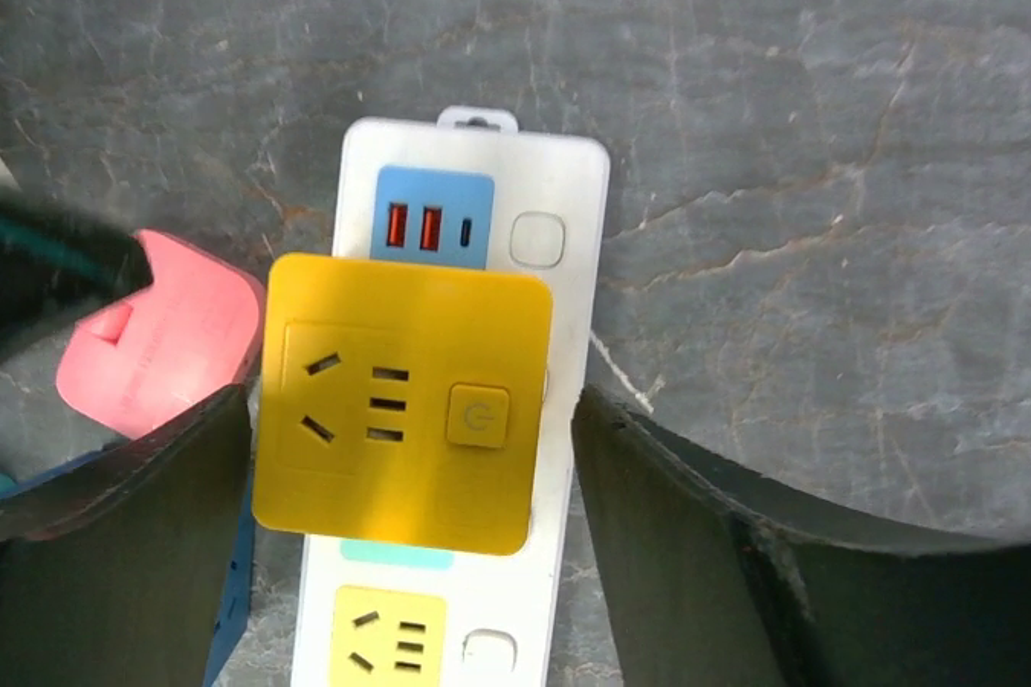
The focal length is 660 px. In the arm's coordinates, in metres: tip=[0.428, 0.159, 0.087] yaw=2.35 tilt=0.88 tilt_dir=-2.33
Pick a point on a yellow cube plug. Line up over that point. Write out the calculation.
Yellow cube plug: at (400, 400)
Going straight down, the gripper lands at: (411, 396)
Gap right in the image ≈ -0.001 m
Gap up in the image ≈ 0.001 m
Image right, in the arm's axes = (cos(yaw), sin(yaw)) = (cos(2.35), sin(2.35)) = (-0.703, 0.711)
Image up, in the arm's axes = (-sin(yaw), cos(yaw)) = (-0.711, -0.703)
Move = gap right × image right + gap up × image up = -0.001 × (-0.703, 0.711) + 0.001 × (-0.711, -0.703) = (0.000, -0.001) m
Target = tip + move = (0.428, 0.159) + (0.000, -0.001) = (0.428, 0.158) m
Length of the move = √(0.000² + (-0.001)²) = 0.001 m
Already lined up (within 0.02 m)? 0.001 < 0.02, so yes
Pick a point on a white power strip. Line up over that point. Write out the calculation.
White power strip: at (538, 168)
Going straight down, the gripper lands at: (411, 396)
Gap right in the image ≈ 0.035 m
Gap up in the image ≈ 0.061 m
Image right, in the arm's axes = (cos(yaw), sin(yaw)) = (cos(2.35), sin(2.35)) = (-0.703, 0.711)
Image up, in the arm's axes = (-sin(yaw), cos(yaw)) = (-0.711, -0.703)
Move = gap right × image right + gap up × image up = 0.035 × (-0.703, 0.711) + 0.061 × (-0.711, -0.703) = (-0.068, -0.018) m
Target = tip + move = (0.428, 0.159) + (-0.068, -0.018) = (0.360, 0.141) m
Length of the move = √((-0.068)² + (-0.018)²) = 0.070 m
Already lined up (within 0.02 m)? 0.070 ≥ 0.02, so no
